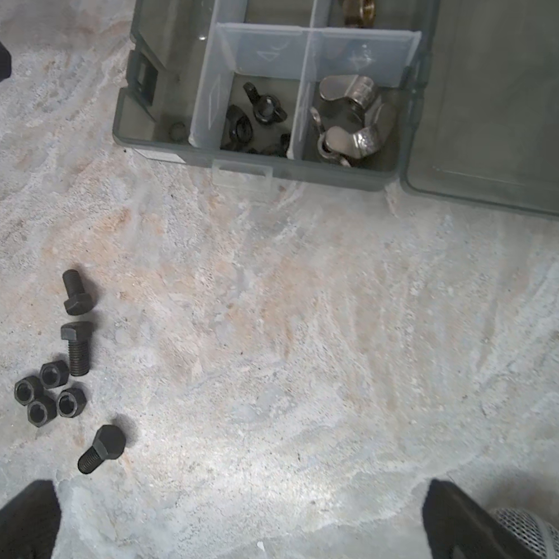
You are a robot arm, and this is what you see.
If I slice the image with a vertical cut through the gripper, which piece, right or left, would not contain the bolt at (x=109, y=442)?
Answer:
right
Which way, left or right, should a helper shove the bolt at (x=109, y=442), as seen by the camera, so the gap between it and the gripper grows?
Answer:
left
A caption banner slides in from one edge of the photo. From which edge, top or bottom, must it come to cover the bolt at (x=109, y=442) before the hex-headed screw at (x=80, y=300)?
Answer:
bottom
